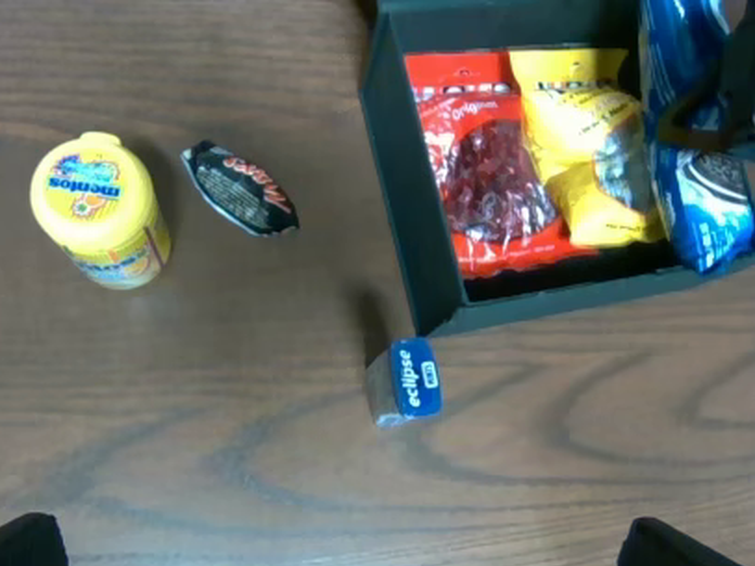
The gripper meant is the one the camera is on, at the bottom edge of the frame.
- How far off is the lid at (91, 182) from whoever took this picture? Reply in plain English.
- The photo places the lid at (91, 182) at a depth of 11.1 inches.
- How far to the side of the end effector does the lid at (91, 182) lie? Reply in plain English.
- The left-right offset of the lid at (91, 182) with respect to the end effector is 4.5 inches left.
- Is the gripper lined up with the black snack packet at (240, 188) to within 1 inch?
- no
- how far do the fingers have to go forward to get to the black snack packet at (240, 188)
Reply in plain English.
- Along where the gripper points, the separation between its tips and the black snack packet at (240, 188) is 12.0 inches.
- Looking through the wrist camera, do I go up or down to face the lid at (91, 182) head-on? Reply in plain English.
- As shown by the wrist cam, the gripper reaches the lid at (91, 182) in aim by moving up.
